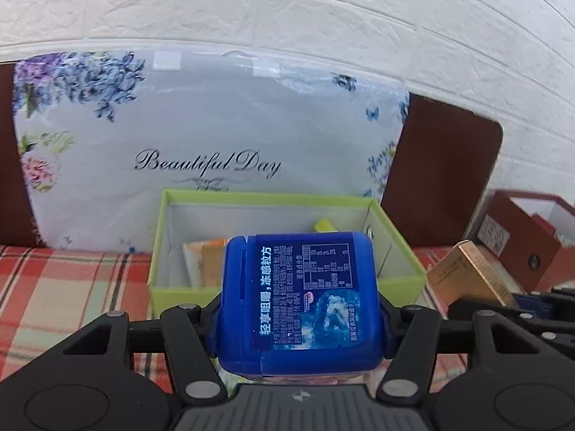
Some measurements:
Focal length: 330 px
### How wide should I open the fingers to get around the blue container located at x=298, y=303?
5.2cm or so.

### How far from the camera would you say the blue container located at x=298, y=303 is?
Roughly 10.6cm from the viewpoint.

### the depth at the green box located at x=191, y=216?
39.9cm, roughly.

